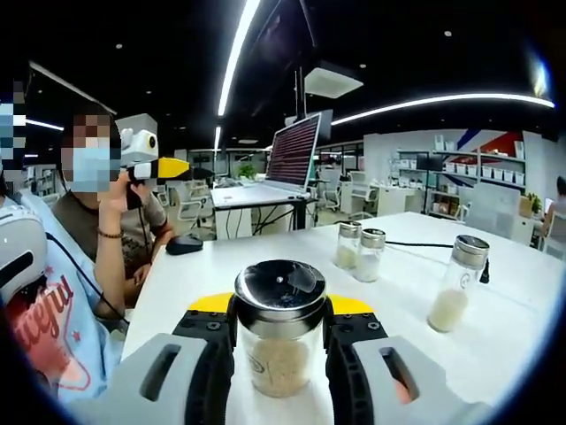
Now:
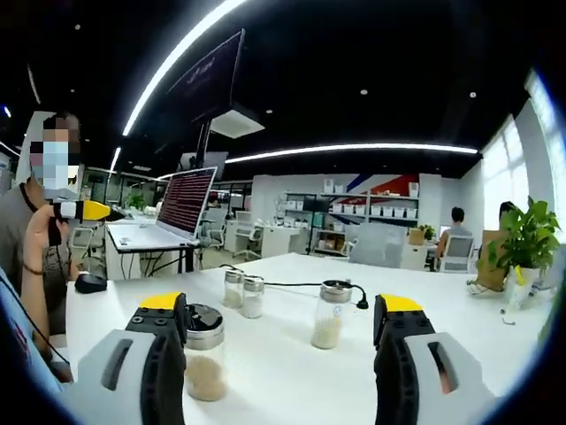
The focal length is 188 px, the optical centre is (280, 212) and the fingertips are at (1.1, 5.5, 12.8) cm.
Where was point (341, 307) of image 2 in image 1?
[470, 276]
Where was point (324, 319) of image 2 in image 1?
[447, 290]
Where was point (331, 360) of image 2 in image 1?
[447, 347]
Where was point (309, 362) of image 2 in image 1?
[423, 347]
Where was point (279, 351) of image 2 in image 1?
[390, 329]
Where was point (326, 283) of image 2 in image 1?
[461, 239]
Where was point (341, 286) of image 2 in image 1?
[477, 244]
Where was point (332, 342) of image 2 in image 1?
[451, 323]
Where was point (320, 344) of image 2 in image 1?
[437, 325]
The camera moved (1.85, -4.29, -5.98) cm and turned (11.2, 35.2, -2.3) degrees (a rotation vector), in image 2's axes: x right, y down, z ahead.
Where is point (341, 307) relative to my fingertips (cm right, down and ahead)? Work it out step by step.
In image 1: (470, 276)
Lens distortion: too large to triangulate
Depth by eye ≈ 26.1 cm
Right of the camera ≈ 9.7 cm
Down from the camera ≈ 15.3 cm
From the fingertips = (right, down, depth) − fingertips = (9.7, 15.3, 26.1) − (1.1, 5.5, 12.8) = (8.6, 9.8, 13.3) cm
Between the fingers? no
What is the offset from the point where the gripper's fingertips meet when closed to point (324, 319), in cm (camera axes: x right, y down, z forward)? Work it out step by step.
In image 1: (447, 290)
Lens distortion: too large to triangulate
Depth by eye ≈ 26.9 cm
Right of the camera ≈ 7.2 cm
Down from the camera ≈ 17.8 cm
From the fingertips = (right, down, depth) − fingertips = (7.2, 17.8, 26.9) − (1.1, 5.5, 12.8) = (6.1, 12.3, 14.1) cm
Between the fingers? no
